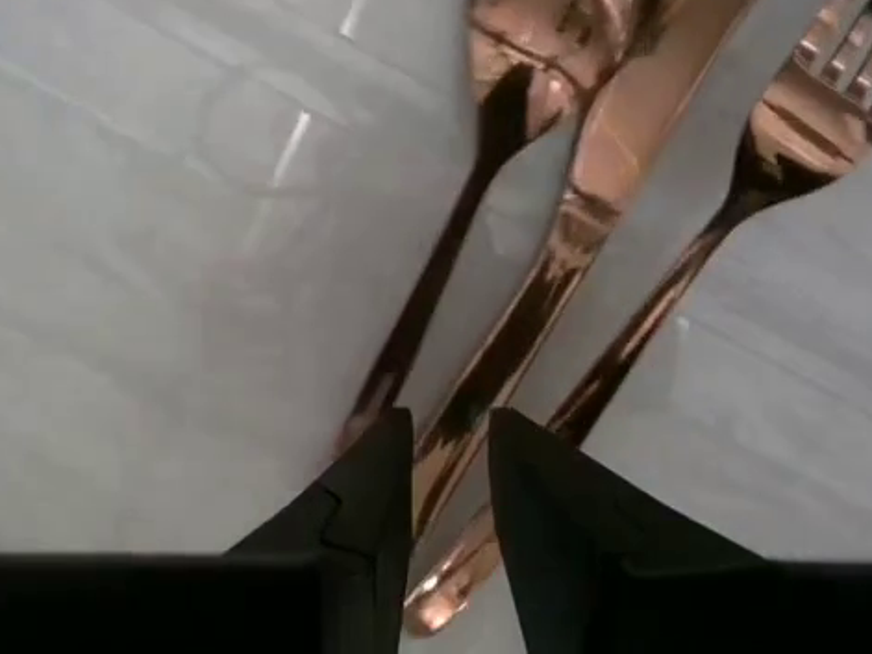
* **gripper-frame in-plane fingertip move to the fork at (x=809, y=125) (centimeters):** 7.4 right / 5.1 up
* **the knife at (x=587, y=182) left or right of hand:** right
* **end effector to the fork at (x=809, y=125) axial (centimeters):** 3.2
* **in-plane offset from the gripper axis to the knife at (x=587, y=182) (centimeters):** 2.9 right / 4.0 up
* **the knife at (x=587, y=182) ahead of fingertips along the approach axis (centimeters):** 2.8
